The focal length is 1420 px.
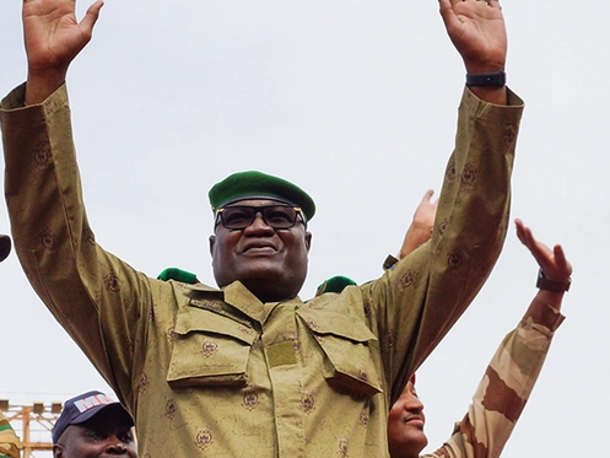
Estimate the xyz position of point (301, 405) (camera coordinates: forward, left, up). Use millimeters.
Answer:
(3949, 10, -493)

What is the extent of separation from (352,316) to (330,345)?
0.22 metres

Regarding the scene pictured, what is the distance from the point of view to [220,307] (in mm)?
4294

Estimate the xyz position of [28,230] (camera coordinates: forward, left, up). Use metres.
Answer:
(3.99, 0.78, 0.00)

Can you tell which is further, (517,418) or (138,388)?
(517,418)

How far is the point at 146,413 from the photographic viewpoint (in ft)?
13.4

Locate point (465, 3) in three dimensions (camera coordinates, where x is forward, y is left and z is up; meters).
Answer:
(4.27, -0.48, 0.67)

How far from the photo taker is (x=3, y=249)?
439cm

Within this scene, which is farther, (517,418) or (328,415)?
(517,418)

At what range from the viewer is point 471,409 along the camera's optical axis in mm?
6101

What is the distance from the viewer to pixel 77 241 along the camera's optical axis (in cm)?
403

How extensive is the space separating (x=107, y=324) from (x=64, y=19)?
89 centimetres

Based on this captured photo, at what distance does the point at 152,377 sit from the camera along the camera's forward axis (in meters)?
4.13

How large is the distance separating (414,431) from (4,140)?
253cm

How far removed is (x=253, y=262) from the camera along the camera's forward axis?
14.4 ft

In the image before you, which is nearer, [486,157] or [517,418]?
[486,157]

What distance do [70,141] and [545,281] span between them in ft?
8.51

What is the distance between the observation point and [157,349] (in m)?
4.17

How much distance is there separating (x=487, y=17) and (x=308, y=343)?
3.60 feet

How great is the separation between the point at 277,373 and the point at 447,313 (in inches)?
21.3

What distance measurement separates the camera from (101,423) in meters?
6.21
